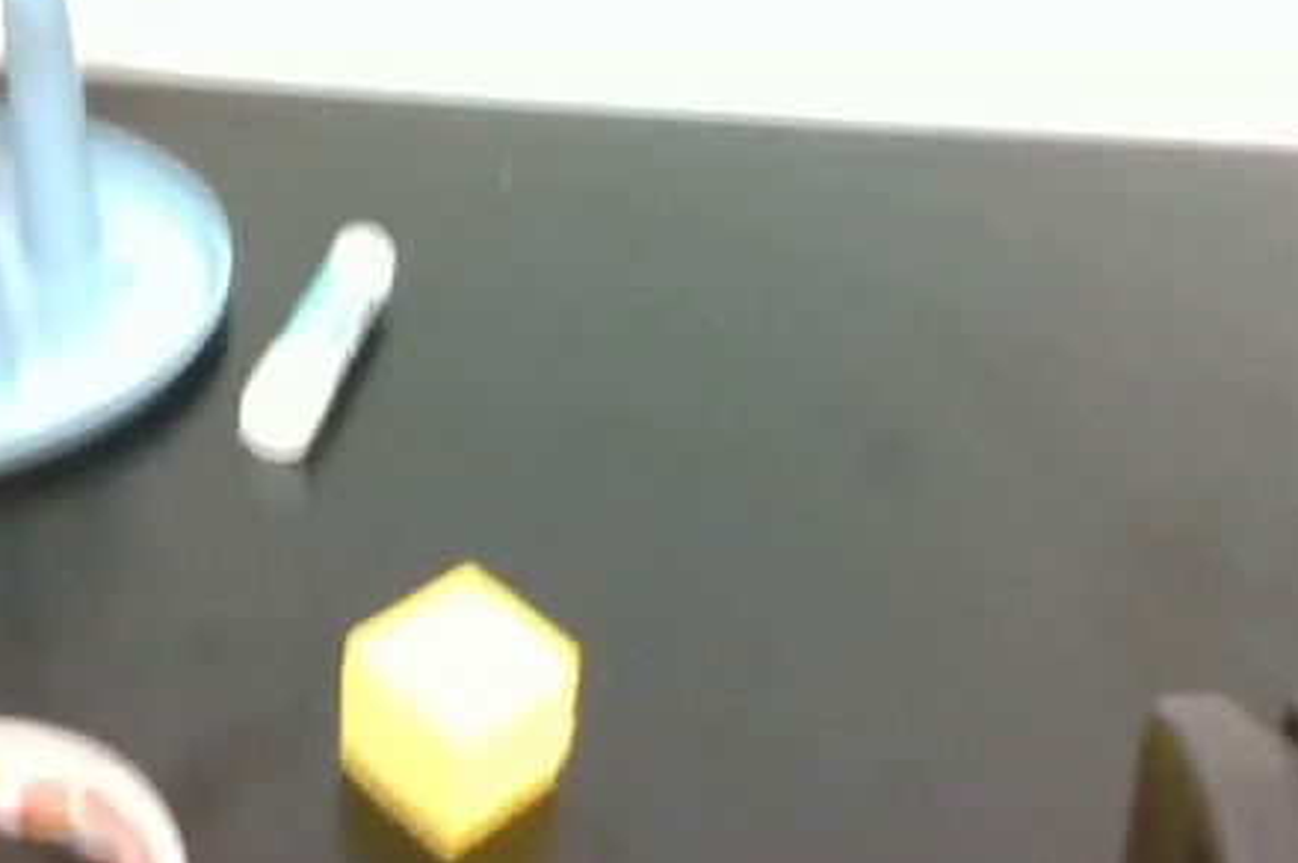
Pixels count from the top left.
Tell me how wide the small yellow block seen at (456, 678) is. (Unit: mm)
60
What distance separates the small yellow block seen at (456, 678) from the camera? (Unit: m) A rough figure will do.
0.40
